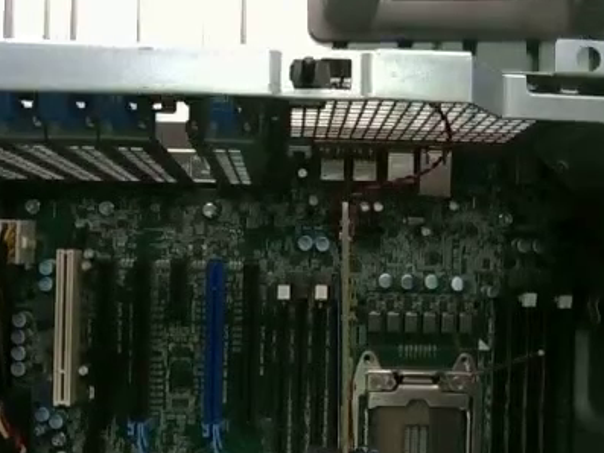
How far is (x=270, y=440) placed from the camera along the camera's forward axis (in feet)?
1.10

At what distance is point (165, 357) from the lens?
340 mm

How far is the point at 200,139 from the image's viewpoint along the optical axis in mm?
243

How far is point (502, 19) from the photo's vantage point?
0.37 m

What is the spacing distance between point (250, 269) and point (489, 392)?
156 mm

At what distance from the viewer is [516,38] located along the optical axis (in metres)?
0.38

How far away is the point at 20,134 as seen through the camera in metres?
0.24

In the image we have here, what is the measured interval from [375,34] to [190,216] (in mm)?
156

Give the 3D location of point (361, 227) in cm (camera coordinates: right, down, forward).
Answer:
(3.4, 0.1, 34.9)

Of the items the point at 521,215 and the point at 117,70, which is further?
the point at 521,215

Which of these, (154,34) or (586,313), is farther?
(154,34)

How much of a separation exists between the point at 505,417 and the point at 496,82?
8.23 inches

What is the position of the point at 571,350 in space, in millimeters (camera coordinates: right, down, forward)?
(159, 73, 345)

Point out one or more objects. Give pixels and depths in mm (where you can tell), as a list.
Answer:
- ram (347, 326)
- motherboard (187, 368): 339 mm

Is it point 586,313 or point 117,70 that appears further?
point 586,313

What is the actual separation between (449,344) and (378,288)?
0.175 ft

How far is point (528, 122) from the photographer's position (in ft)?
0.74

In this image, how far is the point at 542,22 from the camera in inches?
14.75
